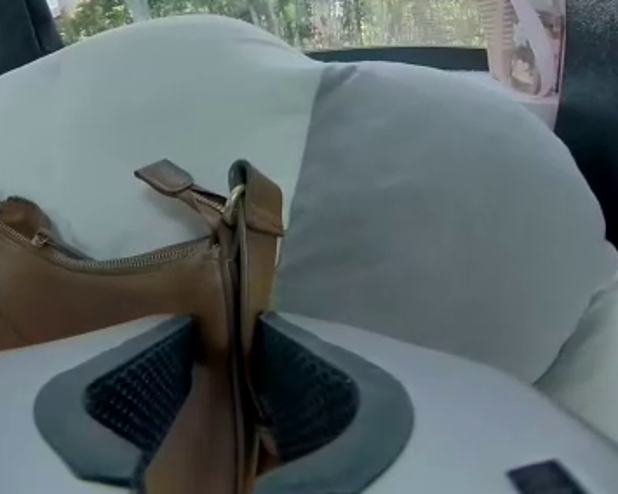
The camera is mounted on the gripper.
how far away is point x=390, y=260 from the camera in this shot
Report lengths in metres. Roughly 0.141 metres from the viewpoint.
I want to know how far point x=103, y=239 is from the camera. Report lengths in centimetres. About 14.2 centimetres.
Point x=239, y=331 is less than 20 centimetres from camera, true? yes
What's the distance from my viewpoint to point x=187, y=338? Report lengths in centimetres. Somewhere near 9.8 centimetres.
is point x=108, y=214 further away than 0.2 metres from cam no
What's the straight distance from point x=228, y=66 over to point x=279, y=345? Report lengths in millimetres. approx 170 millimetres
